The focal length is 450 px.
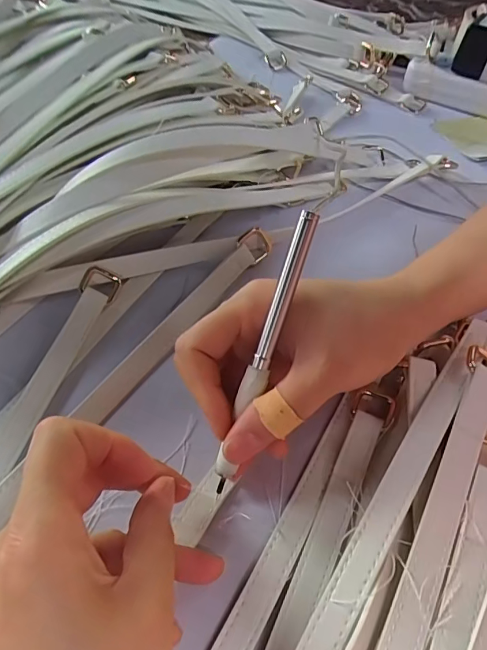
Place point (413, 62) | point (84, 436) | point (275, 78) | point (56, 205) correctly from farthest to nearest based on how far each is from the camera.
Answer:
1. point (275, 78)
2. point (413, 62)
3. point (56, 205)
4. point (84, 436)

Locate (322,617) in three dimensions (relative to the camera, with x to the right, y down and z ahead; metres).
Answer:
(0.031, 0.115, 0.175)

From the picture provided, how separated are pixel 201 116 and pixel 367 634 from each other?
0.345 m

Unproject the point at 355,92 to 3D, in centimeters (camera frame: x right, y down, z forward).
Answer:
(11.9, -24.9, 47.7)

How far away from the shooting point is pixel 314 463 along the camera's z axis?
0.232 meters

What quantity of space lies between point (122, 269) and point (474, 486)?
0.235 m

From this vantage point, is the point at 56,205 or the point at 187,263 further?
the point at 187,263

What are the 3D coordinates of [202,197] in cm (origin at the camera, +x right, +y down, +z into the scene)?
(-2.8, -8.6, 30.0)

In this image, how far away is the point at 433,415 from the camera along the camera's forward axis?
0.222m

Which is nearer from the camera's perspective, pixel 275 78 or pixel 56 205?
pixel 56 205

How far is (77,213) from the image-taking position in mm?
269

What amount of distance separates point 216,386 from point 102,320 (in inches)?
4.46

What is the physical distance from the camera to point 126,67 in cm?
37.9

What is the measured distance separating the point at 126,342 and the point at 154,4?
59.4 centimetres

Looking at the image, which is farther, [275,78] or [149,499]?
[275,78]

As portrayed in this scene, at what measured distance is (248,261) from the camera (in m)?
0.316

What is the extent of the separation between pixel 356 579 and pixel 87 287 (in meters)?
0.216

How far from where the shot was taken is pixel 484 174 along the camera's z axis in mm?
393

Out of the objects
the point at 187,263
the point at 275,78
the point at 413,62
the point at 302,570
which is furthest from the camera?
the point at 275,78

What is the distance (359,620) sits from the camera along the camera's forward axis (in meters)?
0.172

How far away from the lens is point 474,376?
0.760 feet

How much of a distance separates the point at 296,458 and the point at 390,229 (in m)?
0.203

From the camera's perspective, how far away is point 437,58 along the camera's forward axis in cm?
45.7
